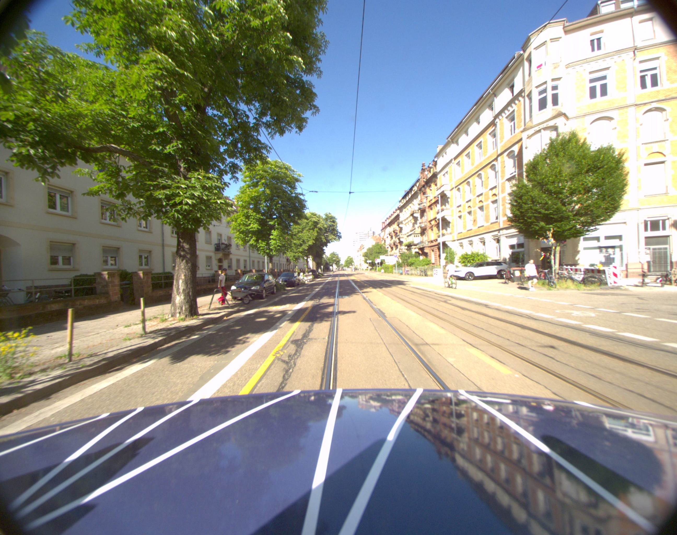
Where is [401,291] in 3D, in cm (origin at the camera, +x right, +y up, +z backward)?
(385, -134, -1487)

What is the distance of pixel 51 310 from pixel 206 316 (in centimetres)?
437

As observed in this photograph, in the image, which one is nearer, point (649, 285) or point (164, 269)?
point (649, 285)

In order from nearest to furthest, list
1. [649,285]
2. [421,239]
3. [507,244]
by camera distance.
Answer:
[649,285], [507,244], [421,239]

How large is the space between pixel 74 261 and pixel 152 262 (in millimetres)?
5558

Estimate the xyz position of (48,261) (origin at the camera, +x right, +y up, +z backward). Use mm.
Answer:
(-15164, 474, -12377)

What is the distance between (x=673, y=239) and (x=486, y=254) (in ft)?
37.3

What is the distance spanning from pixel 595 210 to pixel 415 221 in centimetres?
3963

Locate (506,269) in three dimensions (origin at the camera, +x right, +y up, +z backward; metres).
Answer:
(14.60, 0.01, -20.89)

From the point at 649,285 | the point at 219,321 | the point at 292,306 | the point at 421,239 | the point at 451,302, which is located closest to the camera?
the point at 219,321

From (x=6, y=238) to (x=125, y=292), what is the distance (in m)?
5.50

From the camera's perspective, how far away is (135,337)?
607cm

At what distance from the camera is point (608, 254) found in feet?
60.0

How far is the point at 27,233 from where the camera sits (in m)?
11.6

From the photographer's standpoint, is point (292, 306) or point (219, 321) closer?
point (219, 321)

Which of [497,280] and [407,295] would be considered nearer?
[407,295]

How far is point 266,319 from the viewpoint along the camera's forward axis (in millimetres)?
8248

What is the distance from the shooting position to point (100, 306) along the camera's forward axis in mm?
9066

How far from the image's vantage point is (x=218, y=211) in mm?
7206

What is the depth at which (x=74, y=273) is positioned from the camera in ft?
44.5

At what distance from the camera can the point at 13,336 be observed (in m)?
6.45

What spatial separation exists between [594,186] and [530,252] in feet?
29.2

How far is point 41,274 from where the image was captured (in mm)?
12074
